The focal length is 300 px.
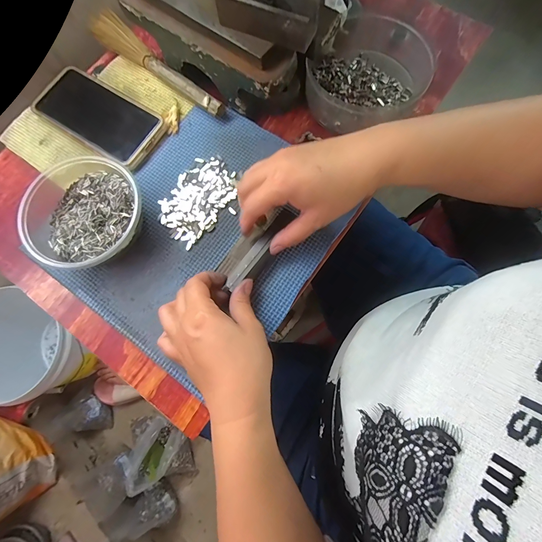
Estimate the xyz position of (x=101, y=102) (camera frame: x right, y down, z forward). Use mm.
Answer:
(-203, -201, 353)

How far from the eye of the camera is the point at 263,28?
0.27 m

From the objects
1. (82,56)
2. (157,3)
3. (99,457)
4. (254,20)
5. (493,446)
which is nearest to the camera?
(493,446)

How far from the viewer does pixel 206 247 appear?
316 mm

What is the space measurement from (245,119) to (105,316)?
0.27m

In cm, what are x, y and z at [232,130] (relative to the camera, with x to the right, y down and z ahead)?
(-4.6, -16.7, 35.1)

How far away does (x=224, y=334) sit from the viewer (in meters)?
0.23

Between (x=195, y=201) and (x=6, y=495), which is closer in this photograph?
(x=195, y=201)

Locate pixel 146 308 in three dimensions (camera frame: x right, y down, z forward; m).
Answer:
(-0.129, 0.039, 0.304)

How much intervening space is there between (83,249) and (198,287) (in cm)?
13.4

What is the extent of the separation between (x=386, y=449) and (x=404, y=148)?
0.724ft

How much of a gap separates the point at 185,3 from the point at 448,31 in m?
0.34

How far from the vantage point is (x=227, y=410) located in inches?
8.62

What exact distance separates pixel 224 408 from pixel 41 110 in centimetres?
40.5

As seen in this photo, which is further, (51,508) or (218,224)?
(51,508)

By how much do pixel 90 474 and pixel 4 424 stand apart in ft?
0.82

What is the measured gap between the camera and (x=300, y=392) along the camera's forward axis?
1.352 ft

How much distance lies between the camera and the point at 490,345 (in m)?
0.17

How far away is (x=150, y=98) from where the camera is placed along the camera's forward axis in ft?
1.20

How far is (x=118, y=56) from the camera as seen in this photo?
1.264ft

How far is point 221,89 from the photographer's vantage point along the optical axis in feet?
1.11

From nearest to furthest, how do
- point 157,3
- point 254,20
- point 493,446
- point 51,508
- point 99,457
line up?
point 493,446 < point 254,20 < point 157,3 < point 51,508 < point 99,457

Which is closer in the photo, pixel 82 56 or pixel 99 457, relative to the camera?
pixel 82 56
